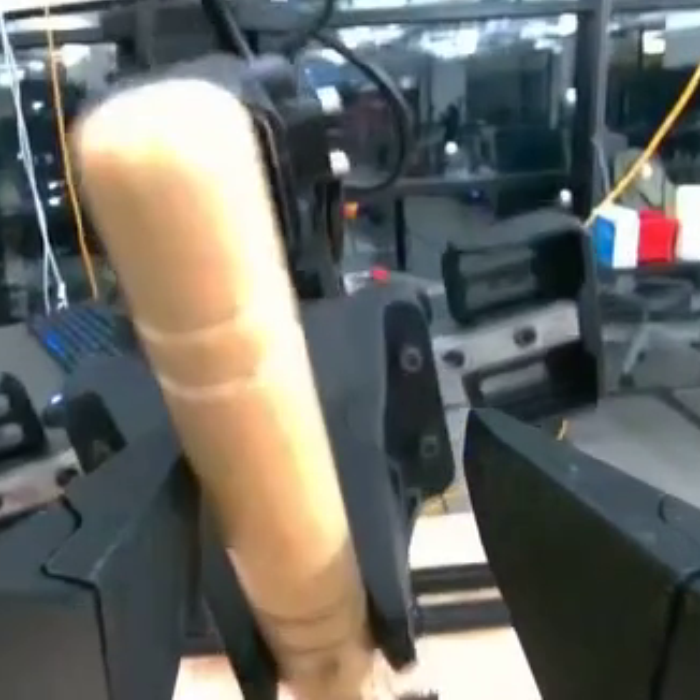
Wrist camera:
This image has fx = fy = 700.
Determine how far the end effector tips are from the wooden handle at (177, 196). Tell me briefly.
Straight-line range from the fingertips to the wooden handle at (177, 196): 57 mm.

